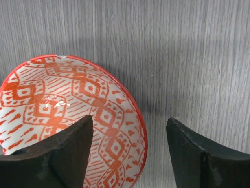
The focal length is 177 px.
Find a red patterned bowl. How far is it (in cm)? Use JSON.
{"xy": [64, 110], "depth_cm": 16.0}
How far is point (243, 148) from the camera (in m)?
0.157
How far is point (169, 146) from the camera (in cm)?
14.4
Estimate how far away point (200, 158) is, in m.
0.081
